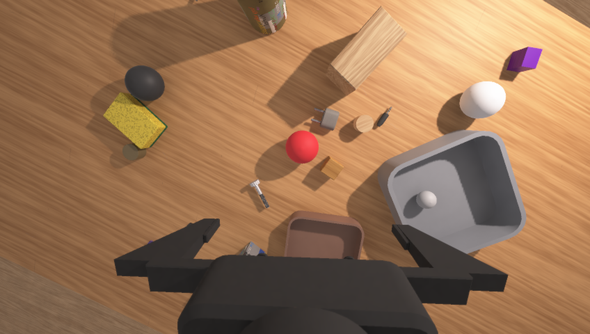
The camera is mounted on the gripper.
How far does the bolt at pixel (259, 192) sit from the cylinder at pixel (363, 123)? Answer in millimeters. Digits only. 221
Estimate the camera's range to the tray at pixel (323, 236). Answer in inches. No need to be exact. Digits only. 18
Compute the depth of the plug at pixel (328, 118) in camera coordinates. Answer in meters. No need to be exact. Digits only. 0.40
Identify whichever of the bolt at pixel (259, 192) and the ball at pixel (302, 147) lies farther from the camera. bolt
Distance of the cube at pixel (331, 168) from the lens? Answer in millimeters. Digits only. 400
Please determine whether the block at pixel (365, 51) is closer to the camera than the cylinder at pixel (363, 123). yes
